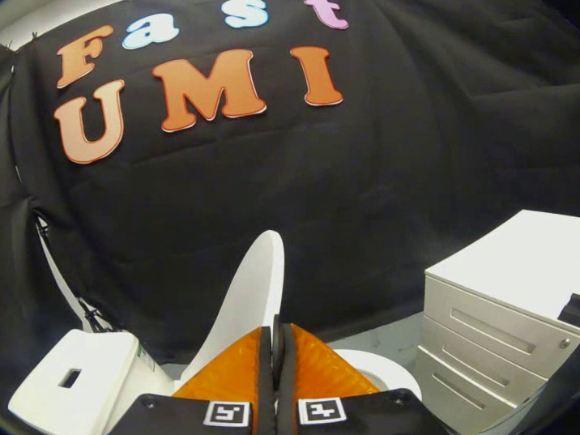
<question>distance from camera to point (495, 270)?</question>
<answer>42.6 cm.</answer>
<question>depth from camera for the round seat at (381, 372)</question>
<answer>45.5 cm.</answer>
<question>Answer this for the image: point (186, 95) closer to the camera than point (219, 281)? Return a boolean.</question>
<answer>True</answer>
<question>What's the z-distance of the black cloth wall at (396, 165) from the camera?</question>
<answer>116.8 cm.</answer>
